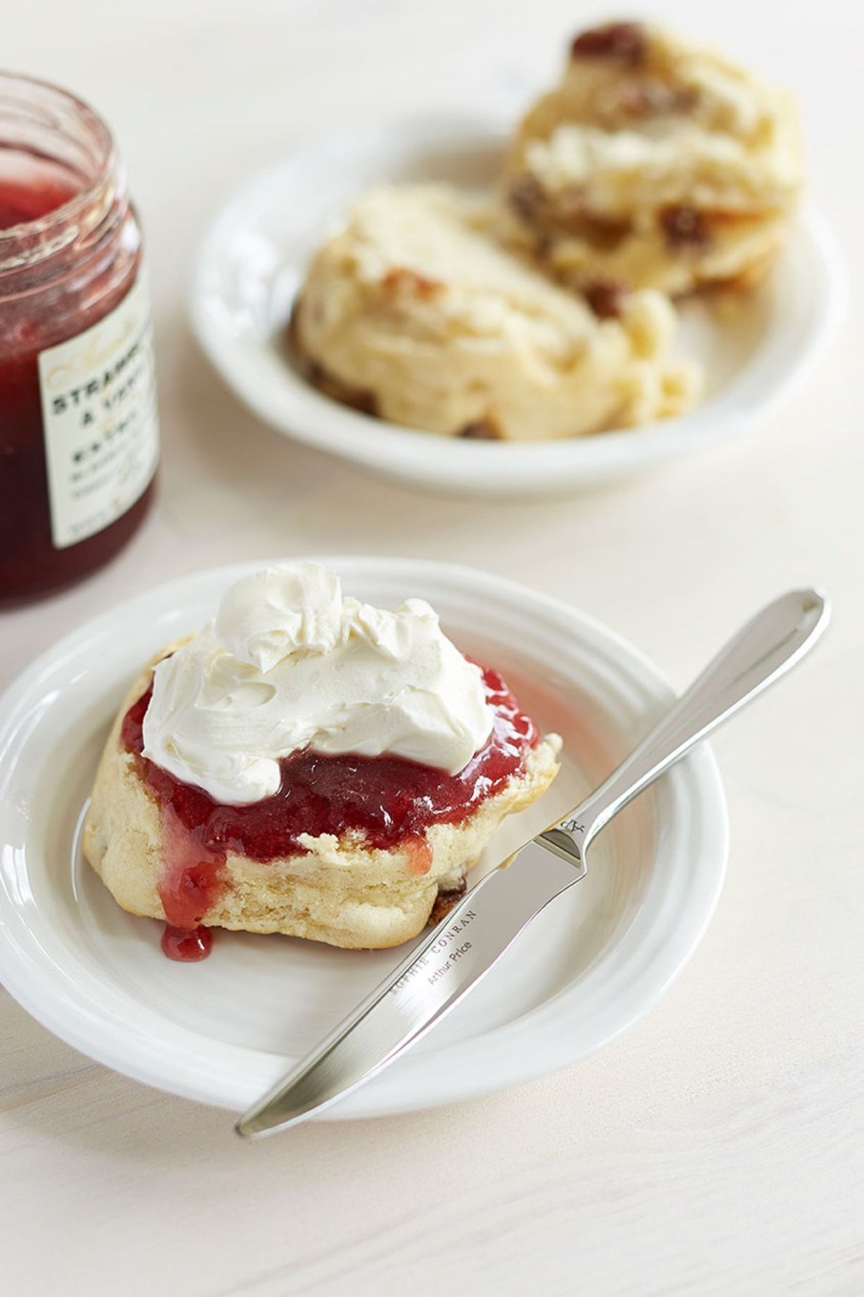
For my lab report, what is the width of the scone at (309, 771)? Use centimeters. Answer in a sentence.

For the scone at (309, 771), the width is 7.9cm.

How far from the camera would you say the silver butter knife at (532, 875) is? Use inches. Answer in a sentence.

The silver butter knife at (532, 875) appears at a camera distance of 15.7in.

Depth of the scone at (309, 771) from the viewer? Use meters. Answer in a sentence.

The range from the camera to the scone at (309, 771) is 0.389m.

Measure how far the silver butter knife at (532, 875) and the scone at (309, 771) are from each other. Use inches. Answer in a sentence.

As the crow flies, the silver butter knife at (532, 875) to the scone at (309, 771) is 1.8in.

